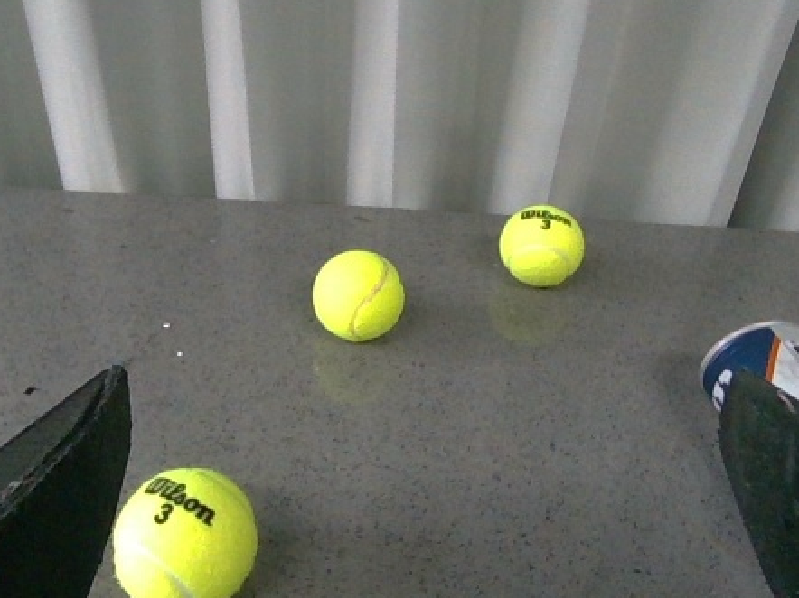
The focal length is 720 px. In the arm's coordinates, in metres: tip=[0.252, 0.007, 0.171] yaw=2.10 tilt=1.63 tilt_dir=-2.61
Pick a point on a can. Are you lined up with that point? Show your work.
Can: pixel (789, 365)
Spot straight below the gripper: below the image
Gap right in the image ~ 0.230 m
Gap up in the image ~ 0.234 m
Image right, in the arm's axes = (cos(yaw), sin(yaw)) = (cos(2.10), sin(2.10)) = (-0.505, 0.863)
Image up, in the arm's axes = (-sin(yaw), cos(yaw)) = (-0.863, -0.505)
Move = gap right * image right + gap up * image up = 0.230 * (-0.505, 0.863) + 0.234 * (-0.863, -0.505) = (-0.318, 0.080) m
New position = tip + move = (0.252, 0.007) + (-0.318, 0.080) = (-0.066, 0.087) m
Distance to move = sqrt((-0.318)**2 + 0.080**2) = 0.328 m
Lined up (within 0.02 m)? 0.328 >= 0.02, so no
